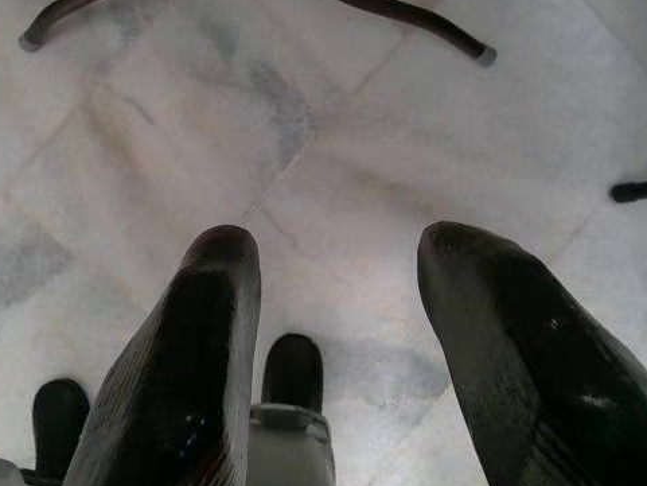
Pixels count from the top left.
Prompt: Is distance camera to point x=530, y=226 smaller than 40 centimetres?
Response: no

Prompt: Compute the norm of the vector from point x=35, y=152 to point x=576, y=159. A rough figure will do. Spell it out.
Response: seventy centimetres

Prompt: ok so point x=35, y=152 and point x=236, y=237, which one is further away from the camera in this shot
Response: point x=35, y=152

Prompt: Tell me the distance between the camera and point x=409, y=72. A rough figure will do. Spell it out.
Response: seventy centimetres

Prompt: Need depth of point x=576, y=159 from the camera. A rough figure will do. Spell it out.
Response: seventy centimetres

Prompt: how far is point x=540, y=42 from point x=236, y=237 in real life
A rough figure will do. Spell it out.
Response: seventy-three centimetres

Prompt: Looking at this photo, what's the depth of point x=108, y=286? A rough figure will do. Spell it out.
Response: sixty-seven centimetres

Prompt: depth from camera for point x=540, y=42
A rough figure will do. Spell it out.
Response: seventy-one centimetres

